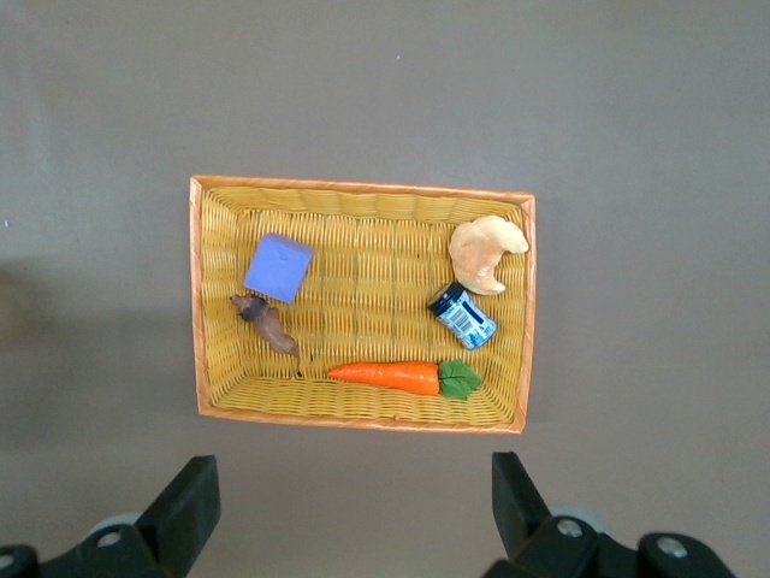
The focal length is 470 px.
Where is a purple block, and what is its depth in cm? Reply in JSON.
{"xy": [282, 259], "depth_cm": 53.4}
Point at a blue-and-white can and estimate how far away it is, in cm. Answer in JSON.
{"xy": [452, 306], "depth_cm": 55.9}
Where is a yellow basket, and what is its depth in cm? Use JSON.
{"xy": [378, 237], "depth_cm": 59.2}
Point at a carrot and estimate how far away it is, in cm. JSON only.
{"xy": [410, 376], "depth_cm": 58.5}
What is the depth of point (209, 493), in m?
0.142
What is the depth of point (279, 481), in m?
0.628
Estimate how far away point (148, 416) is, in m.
0.621
